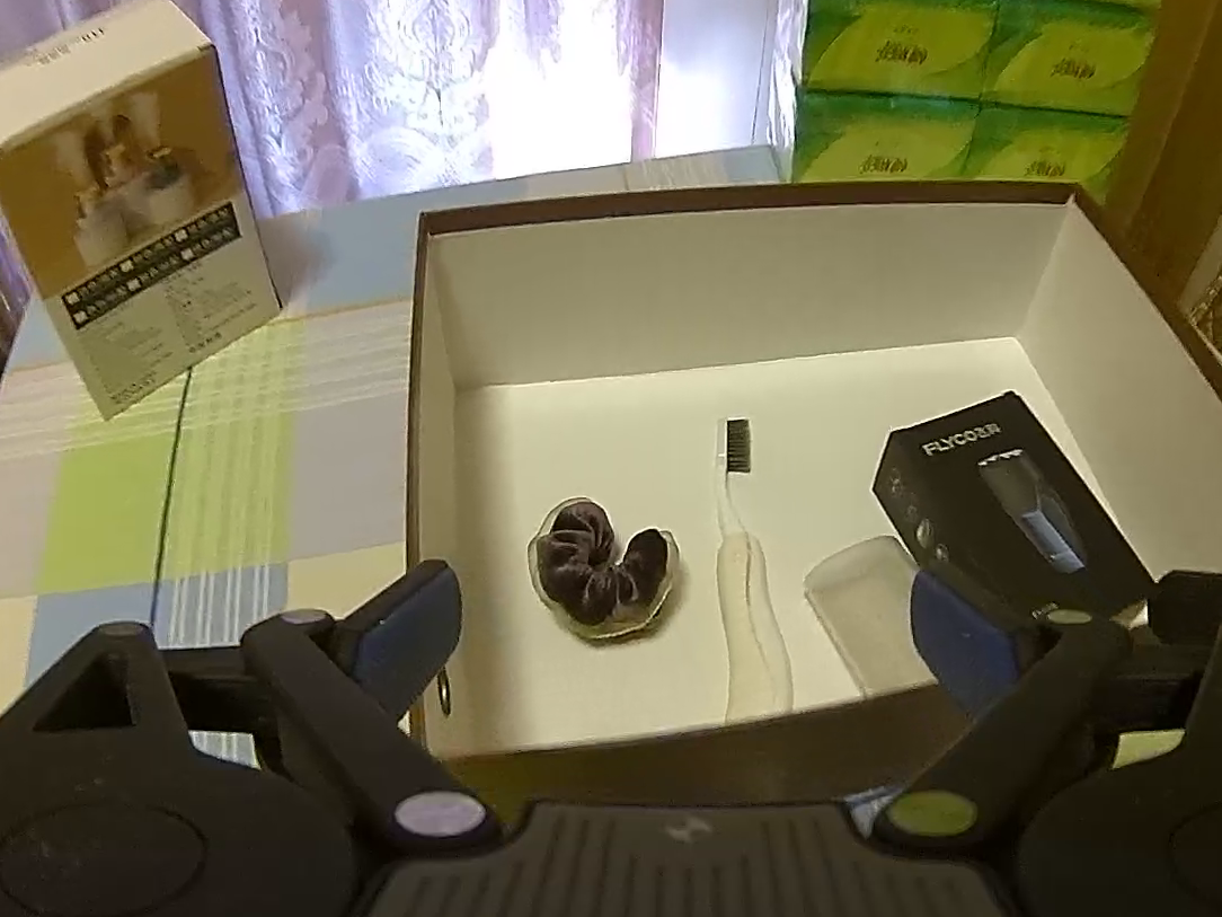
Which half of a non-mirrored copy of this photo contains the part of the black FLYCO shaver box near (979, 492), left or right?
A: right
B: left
A
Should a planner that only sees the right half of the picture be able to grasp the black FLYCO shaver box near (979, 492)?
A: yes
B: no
A
